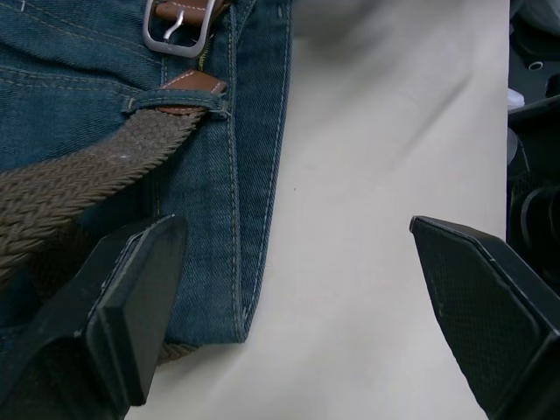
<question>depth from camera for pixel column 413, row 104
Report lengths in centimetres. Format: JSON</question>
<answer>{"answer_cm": 23.9}</answer>
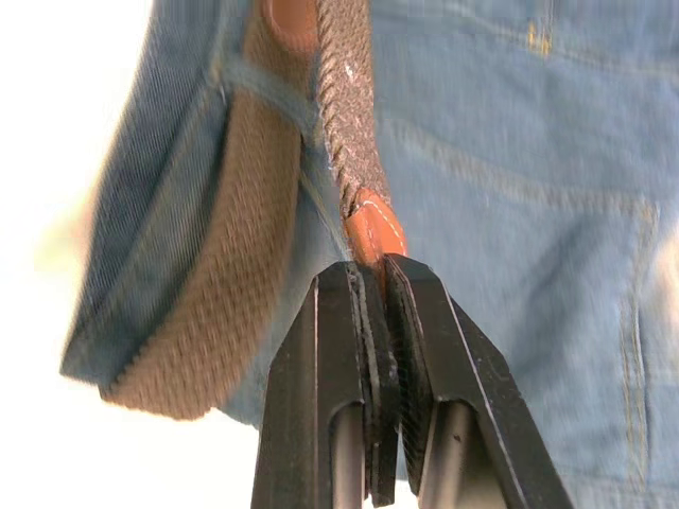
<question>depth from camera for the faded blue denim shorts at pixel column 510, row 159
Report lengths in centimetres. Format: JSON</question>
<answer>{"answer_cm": 22.6}</answer>
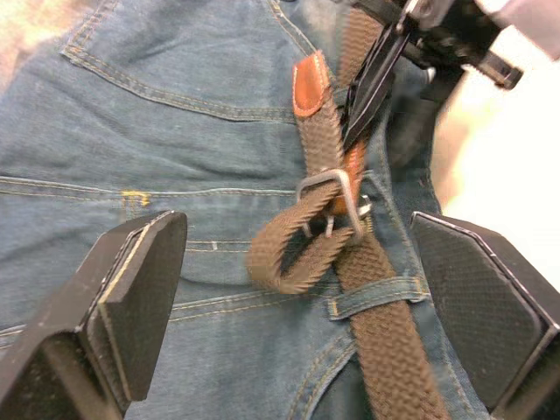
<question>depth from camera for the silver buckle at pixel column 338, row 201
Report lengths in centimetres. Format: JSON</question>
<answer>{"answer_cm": 19.9}</answer>
